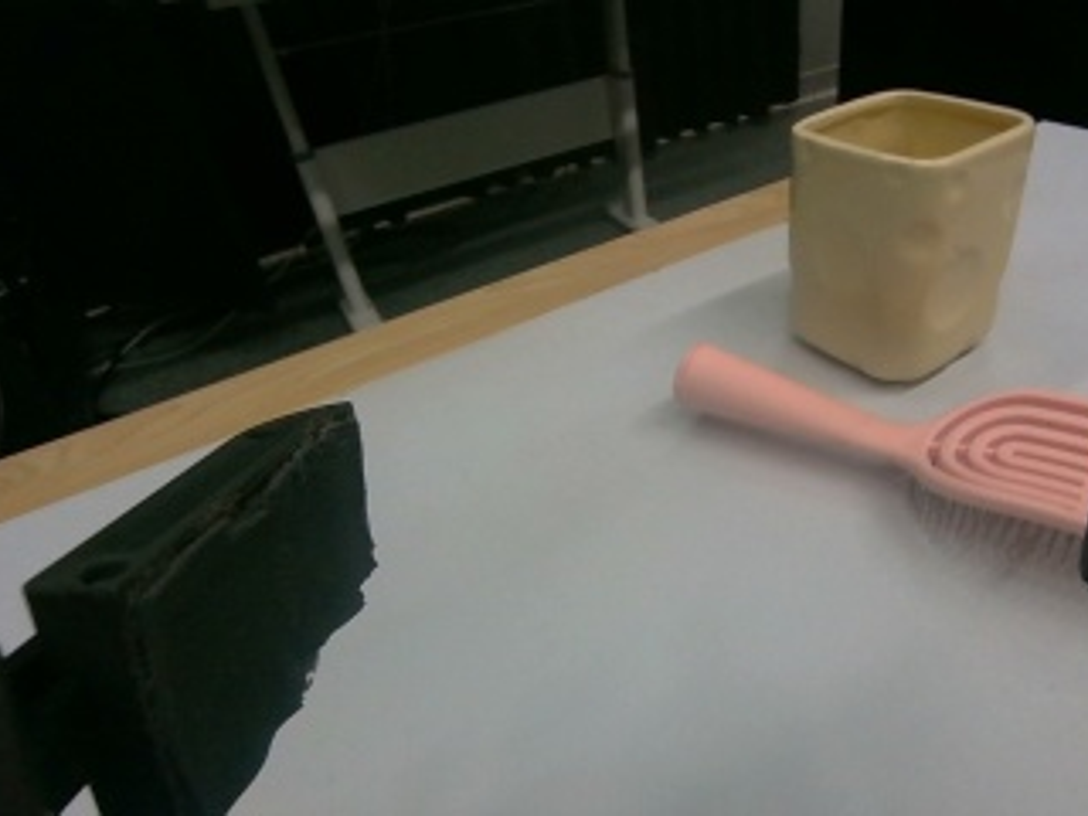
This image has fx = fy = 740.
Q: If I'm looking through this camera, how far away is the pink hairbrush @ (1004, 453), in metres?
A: around 0.267m
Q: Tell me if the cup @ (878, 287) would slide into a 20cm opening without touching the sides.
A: yes
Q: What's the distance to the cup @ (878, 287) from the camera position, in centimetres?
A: around 32.2cm
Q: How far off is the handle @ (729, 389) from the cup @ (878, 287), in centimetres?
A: around 8.0cm
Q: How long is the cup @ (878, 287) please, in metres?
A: around 0.138m
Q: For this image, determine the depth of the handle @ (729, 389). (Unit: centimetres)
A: around 31.6cm
